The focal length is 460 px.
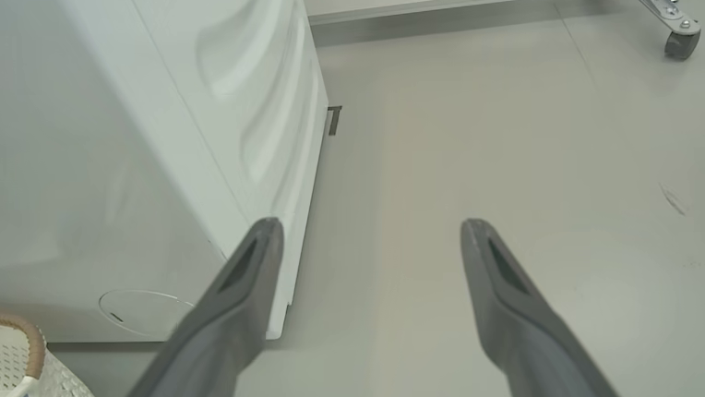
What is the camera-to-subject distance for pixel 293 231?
1.827ft

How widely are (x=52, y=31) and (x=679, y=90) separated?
822mm

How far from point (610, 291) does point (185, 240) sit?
1.423ft

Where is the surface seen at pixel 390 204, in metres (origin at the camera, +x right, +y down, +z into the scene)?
(0.051, 0.010, 0.643)

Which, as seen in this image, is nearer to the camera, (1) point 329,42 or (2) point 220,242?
(2) point 220,242

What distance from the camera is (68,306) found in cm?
43.7

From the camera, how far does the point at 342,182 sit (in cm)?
69.7

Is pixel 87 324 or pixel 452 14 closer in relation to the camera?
pixel 87 324

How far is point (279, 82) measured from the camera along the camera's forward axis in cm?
55.0

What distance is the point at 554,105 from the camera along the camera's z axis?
0.741 metres

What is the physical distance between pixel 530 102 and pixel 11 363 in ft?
2.575

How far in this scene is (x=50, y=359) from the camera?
37.9cm

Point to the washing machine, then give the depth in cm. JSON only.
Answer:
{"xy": [132, 89], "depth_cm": 26.8}

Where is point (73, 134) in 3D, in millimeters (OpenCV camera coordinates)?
(-173, -39, 280)

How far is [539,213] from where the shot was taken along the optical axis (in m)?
0.580

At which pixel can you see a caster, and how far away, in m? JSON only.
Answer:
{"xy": [676, 40], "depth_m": 0.749}

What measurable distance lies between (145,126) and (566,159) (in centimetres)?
56.3

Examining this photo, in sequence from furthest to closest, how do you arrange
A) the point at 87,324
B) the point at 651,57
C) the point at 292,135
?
1. the point at 651,57
2. the point at 292,135
3. the point at 87,324

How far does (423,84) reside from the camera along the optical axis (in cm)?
85.8
